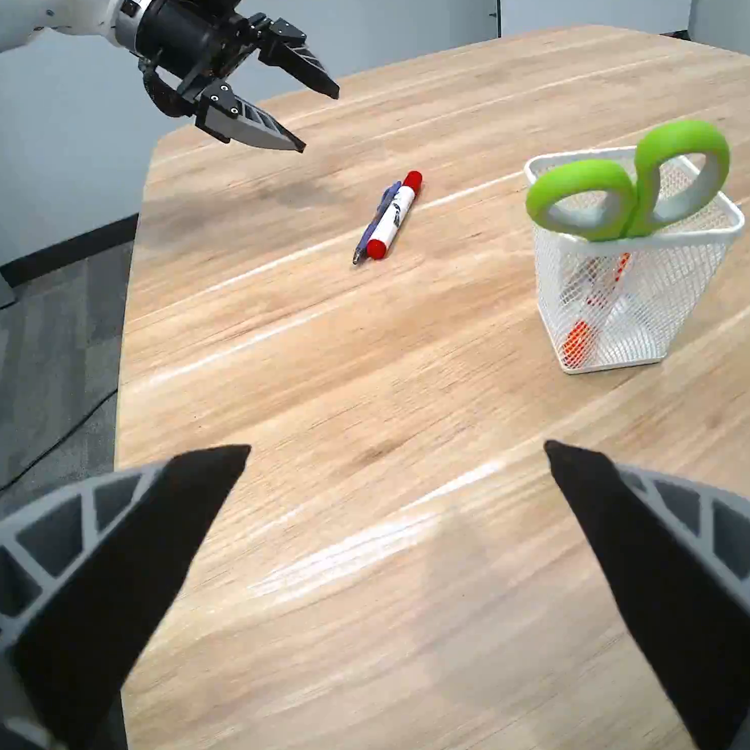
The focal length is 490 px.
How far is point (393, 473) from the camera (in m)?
0.274
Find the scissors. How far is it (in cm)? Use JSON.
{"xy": [632, 210], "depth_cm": 19.9}
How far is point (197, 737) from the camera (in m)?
0.184
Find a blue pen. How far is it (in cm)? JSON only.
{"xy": [394, 189], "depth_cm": 49.6}
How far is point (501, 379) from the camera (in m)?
0.314
